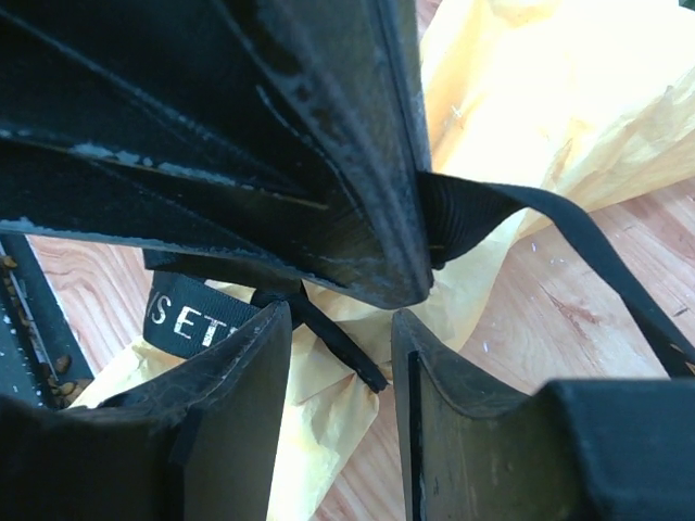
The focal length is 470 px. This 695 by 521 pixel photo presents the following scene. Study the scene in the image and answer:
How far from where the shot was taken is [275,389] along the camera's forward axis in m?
0.124

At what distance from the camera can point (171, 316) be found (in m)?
0.156

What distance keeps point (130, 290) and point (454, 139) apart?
0.582ft

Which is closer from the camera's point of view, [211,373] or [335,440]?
[211,373]

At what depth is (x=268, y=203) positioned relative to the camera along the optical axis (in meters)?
0.061

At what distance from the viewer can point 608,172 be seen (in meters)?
0.183

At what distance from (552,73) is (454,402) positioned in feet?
0.449

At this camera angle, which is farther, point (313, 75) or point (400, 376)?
point (400, 376)

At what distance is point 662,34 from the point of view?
15.6cm

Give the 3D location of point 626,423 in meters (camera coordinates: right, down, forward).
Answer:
(0.020, 0.012, 0.032)

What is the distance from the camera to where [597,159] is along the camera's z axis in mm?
170

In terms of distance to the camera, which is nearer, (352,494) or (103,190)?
(103,190)

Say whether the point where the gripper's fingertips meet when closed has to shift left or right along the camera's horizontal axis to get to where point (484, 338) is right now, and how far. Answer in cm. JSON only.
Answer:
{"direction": "right", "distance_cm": 6.6}

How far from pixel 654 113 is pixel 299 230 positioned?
165 millimetres

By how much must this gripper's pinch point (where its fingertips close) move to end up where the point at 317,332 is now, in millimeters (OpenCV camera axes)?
(-7, 7, 5)

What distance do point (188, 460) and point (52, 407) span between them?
21.3 cm

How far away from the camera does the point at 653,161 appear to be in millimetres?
185

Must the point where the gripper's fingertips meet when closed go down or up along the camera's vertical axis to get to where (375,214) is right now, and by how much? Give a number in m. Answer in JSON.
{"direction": "up", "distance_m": 0.023}

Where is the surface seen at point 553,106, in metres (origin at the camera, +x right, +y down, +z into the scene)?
(0.072, -0.054, 0.161)

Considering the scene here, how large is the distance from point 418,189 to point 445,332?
4.05 inches

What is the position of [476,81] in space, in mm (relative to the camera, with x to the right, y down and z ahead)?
(50, -69, 178)

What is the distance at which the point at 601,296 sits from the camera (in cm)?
21.2

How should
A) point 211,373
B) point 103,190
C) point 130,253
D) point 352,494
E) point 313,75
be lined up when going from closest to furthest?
point 313,75
point 103,190
point 211,373
point 352,494
point 130,253

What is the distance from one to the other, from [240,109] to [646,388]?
0.043 m

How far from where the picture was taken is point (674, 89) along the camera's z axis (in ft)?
0.538

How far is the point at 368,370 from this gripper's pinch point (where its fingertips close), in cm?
2.7

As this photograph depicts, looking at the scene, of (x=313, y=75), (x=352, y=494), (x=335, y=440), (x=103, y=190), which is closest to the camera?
(x=313, y=75)
